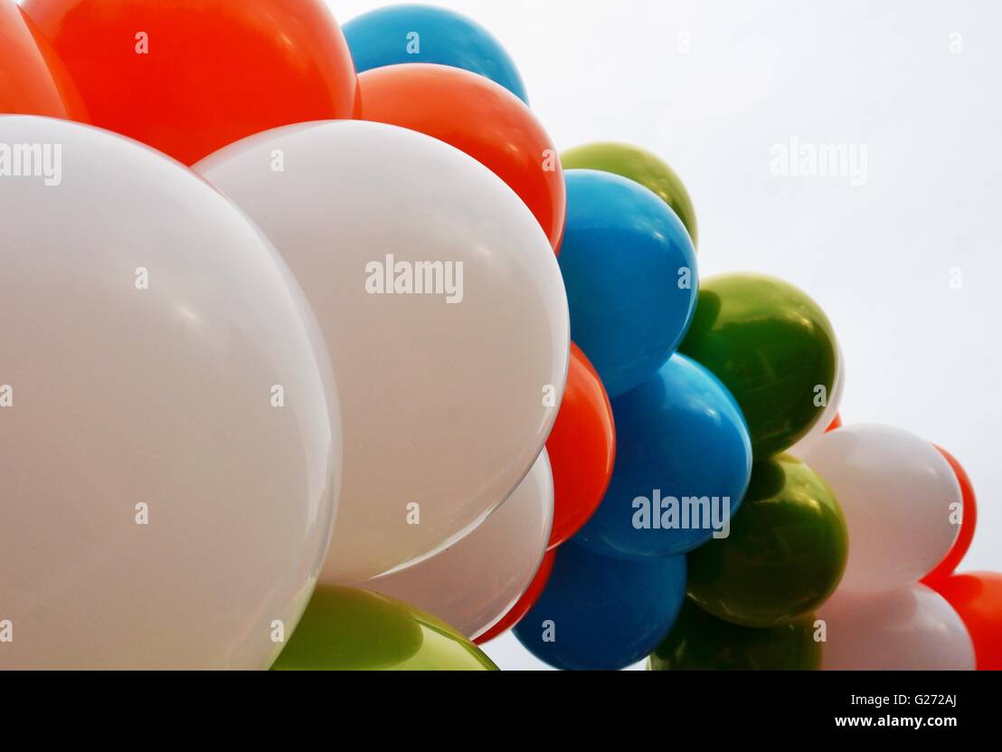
How far does the camera sit from the blue balloon at column 624, row 277 in centimetres? Answer: around 176 centimetres
The pale green balloon at column 373, row 637 to the orange balloon at column 192, row 39, how far in centimetres? Answer: around 45 centimetres
